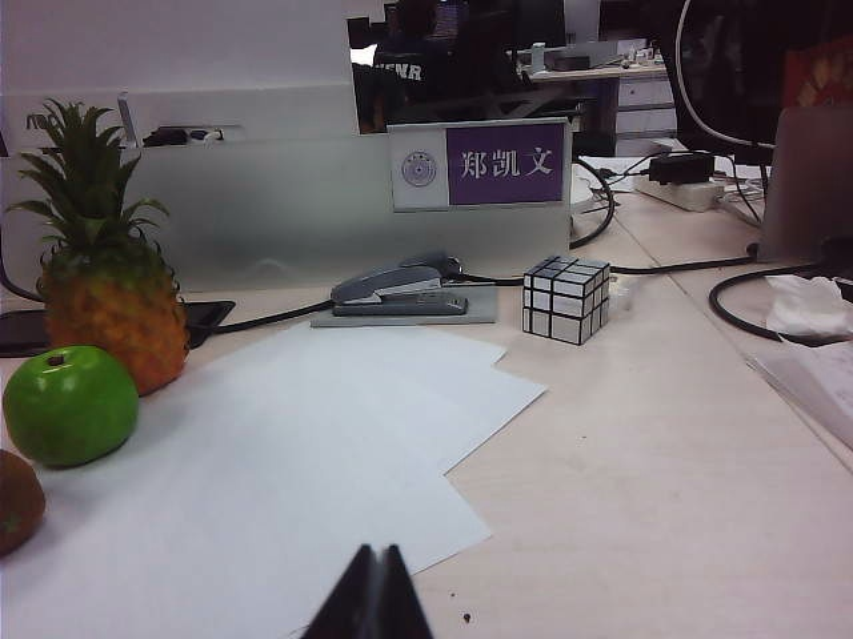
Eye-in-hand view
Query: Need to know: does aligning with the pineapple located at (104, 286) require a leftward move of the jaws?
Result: yes
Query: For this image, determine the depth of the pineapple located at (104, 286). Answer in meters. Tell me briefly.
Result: Approximately 0.441 metres.
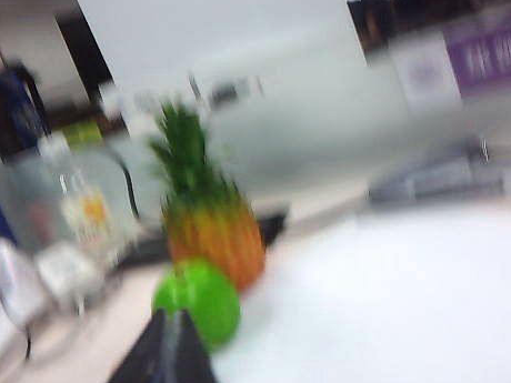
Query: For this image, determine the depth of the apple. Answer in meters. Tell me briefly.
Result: Approximately 0.438 metres.
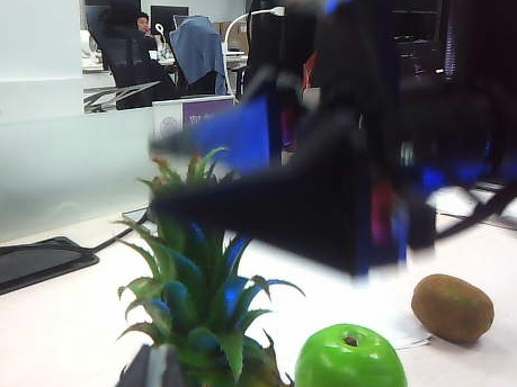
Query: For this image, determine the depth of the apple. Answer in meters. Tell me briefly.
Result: Approximately 0.342 metres.
